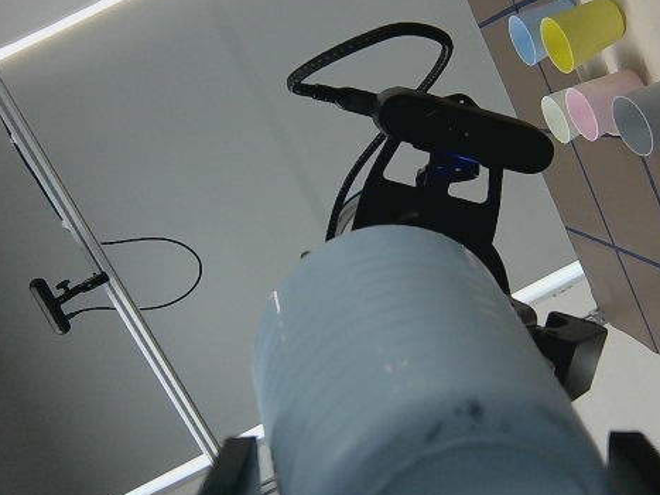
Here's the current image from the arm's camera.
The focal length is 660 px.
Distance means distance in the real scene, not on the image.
Pixel column 253, row 184 and pixel column 126, row 167 sit about 0.46m from each other.
The z-distance from the camera to pixel column 349, row 92 is 0.33m.
The distance from the camera to pixel column 115, row 130 is 2.44m.
The direct distance between pixel column 349, row 92 and pixel column 445, row 368 works out to 0.23m.
